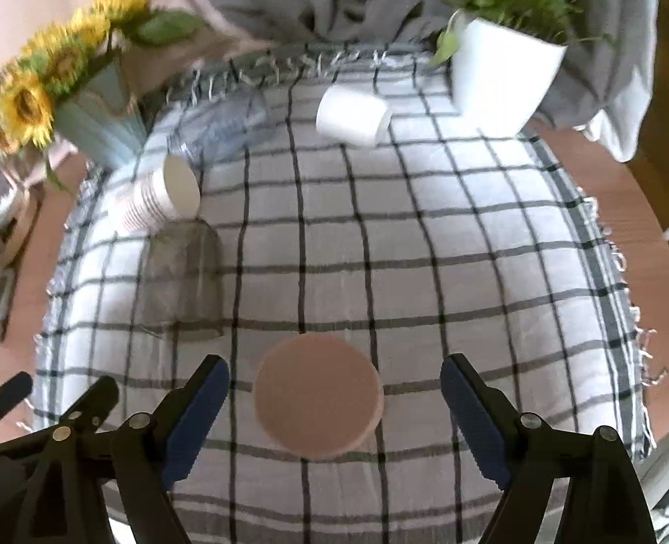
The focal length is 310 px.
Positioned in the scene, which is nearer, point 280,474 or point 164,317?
point 280,474

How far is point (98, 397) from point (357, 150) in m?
0.335

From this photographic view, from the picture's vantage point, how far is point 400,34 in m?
0.366

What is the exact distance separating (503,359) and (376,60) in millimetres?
451

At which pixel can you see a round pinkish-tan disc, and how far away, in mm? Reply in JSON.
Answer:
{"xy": [318, 397], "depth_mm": 125}

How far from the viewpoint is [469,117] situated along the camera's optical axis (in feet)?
1.121

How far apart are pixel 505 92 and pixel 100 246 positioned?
53.2cm

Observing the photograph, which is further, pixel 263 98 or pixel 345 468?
pixel 263 98

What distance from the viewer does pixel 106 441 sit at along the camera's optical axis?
0.195ft

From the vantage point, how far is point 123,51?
0.283 metres

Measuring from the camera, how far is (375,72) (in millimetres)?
403

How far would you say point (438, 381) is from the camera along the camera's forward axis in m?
0.219

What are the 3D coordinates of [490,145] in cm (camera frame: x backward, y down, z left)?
(-32.6, -15.8, -19.6)

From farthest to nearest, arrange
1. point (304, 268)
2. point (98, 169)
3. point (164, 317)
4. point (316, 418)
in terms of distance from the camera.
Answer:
1. point (98, 169)
2. point (304, 268)
3. point (164, 317)
4. point (316, 418)

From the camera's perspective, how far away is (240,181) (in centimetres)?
32.7

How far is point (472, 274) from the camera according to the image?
256 millimetres

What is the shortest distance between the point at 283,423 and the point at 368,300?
0.148 meters

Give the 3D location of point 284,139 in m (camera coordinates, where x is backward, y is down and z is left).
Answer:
(-0.352, -0.164, 0.062)
